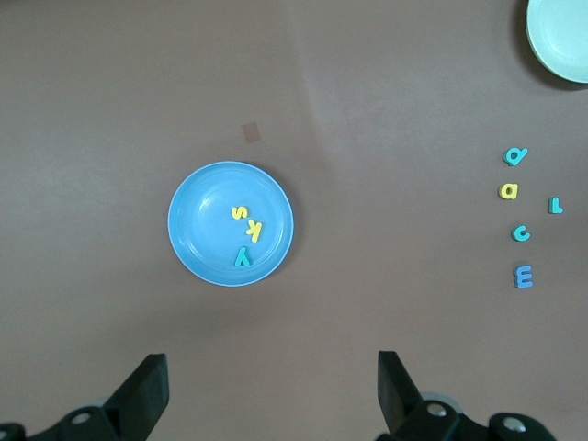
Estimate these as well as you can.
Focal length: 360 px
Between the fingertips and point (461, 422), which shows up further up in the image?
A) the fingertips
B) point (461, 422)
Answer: A
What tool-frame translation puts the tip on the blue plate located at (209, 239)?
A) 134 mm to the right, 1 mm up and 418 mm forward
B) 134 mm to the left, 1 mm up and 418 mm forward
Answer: B
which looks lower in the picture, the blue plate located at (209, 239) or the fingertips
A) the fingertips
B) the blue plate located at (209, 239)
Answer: A
